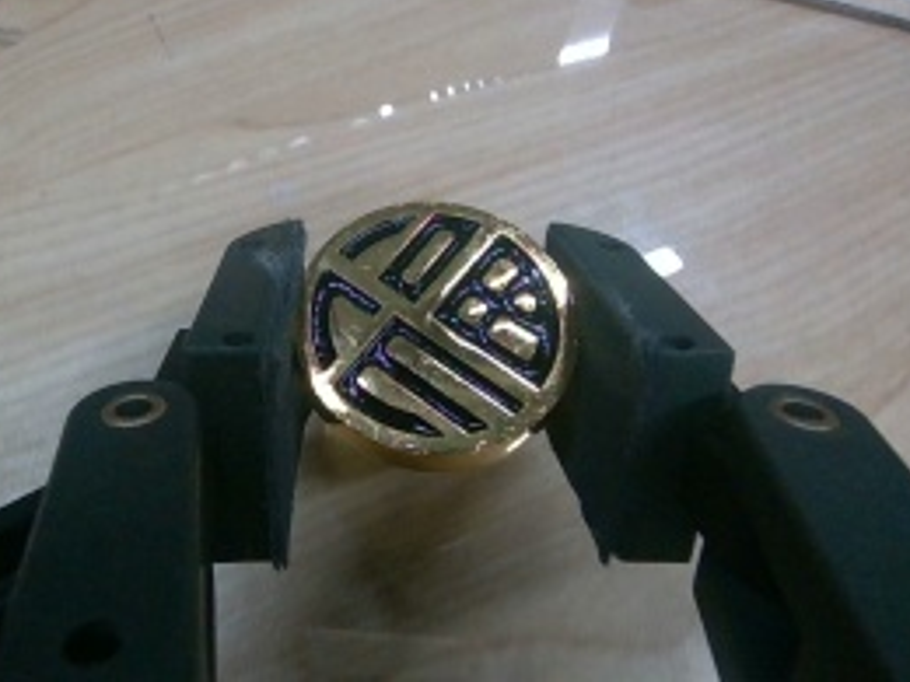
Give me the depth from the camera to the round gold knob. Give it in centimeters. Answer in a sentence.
The distance between the lens and the round gold knob is 9.1 cm.

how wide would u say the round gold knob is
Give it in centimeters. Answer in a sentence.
The round gold knob has a width of 3.1 cm.

